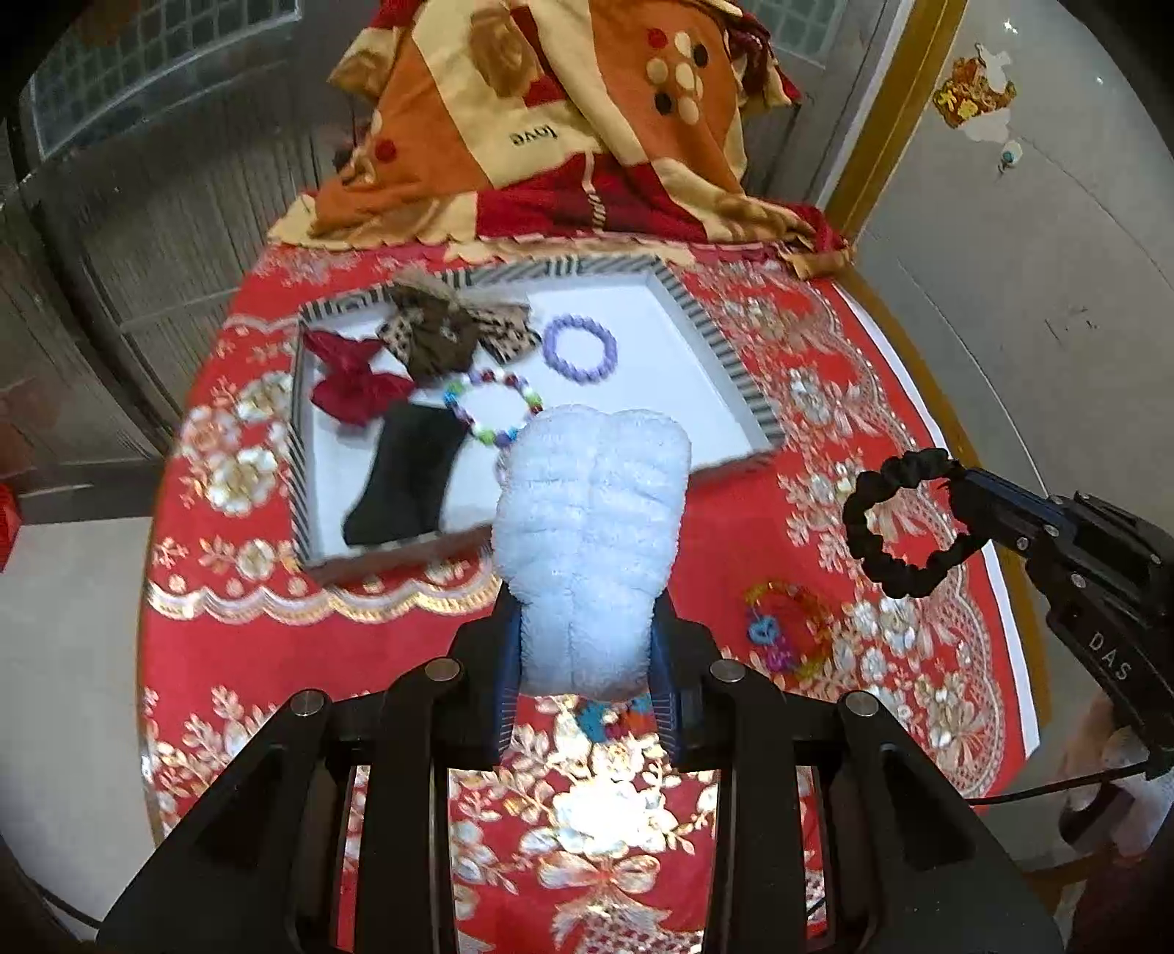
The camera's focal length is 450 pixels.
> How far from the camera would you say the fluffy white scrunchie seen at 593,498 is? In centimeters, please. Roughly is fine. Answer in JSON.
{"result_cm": 11}
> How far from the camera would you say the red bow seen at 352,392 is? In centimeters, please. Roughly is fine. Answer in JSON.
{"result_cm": 27}
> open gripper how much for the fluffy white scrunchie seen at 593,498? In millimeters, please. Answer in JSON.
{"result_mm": 44}
